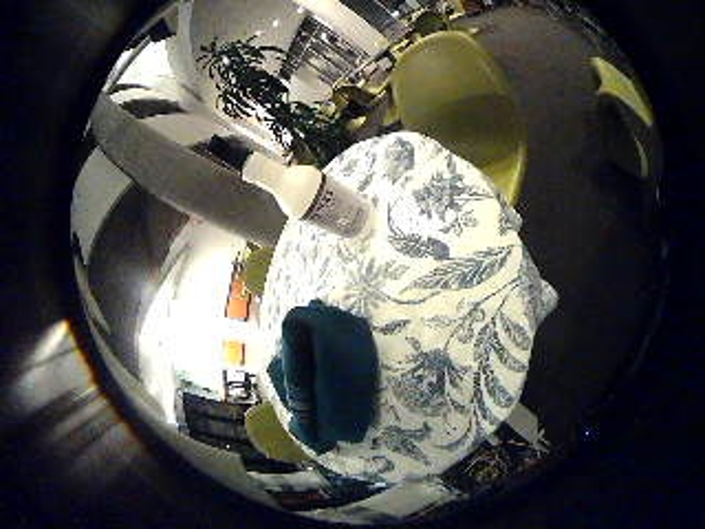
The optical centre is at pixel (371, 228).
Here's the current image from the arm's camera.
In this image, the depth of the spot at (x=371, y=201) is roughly 12.2 in.
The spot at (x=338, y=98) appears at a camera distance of 89.8 in.
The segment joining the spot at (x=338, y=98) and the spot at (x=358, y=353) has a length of 121.2 in.
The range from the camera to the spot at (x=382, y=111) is 82.8 in.
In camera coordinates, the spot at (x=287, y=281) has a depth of 19.2 in.
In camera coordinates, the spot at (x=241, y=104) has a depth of 45.9 in.
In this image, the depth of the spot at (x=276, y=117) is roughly 55.0 in.
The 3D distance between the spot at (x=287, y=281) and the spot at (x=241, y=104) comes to 74.7 in.
